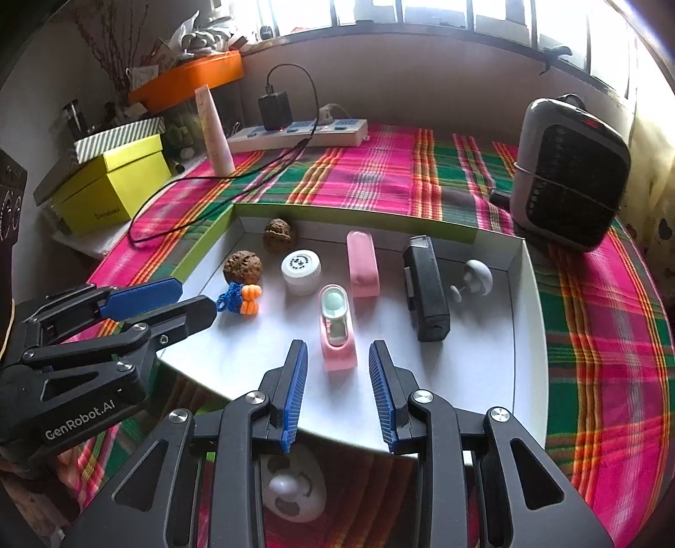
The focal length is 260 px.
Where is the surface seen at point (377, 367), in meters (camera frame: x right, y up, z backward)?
(0.017, -0.034, -0.101)

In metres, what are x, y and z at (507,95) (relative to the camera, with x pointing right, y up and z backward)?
(0.339, 0.369, -0.323)

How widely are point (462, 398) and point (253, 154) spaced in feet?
1.450

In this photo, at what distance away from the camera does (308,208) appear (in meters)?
0.195

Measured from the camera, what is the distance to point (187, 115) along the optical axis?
40.2 cm

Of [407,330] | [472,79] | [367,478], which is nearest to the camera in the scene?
[367,478]

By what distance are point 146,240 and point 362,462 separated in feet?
1.072

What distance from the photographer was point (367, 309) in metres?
0.170

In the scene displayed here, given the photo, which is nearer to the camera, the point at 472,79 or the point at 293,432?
the point at 293,432

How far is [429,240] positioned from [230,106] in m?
0.594

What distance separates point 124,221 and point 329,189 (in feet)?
1.188

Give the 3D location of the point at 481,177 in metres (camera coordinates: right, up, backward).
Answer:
(0.184, 0.133, -0.272)

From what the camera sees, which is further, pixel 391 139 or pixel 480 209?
pixel 391 139

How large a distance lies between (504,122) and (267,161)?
0.468m

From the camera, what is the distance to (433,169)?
0.289 metres

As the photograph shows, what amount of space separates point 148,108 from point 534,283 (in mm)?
710

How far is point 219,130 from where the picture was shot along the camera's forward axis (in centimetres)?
29.3

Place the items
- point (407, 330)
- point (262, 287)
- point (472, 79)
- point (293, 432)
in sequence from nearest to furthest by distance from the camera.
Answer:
1. point (293, 432)
2. point (407, 330)
3. point (262, 287)
4. point (472, 79)

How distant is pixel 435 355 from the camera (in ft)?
0.470

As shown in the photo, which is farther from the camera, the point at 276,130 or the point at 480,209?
the point at 276,130

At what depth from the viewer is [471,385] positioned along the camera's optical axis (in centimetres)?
12.7

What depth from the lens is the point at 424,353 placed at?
5.71 inches

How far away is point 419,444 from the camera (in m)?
0.065
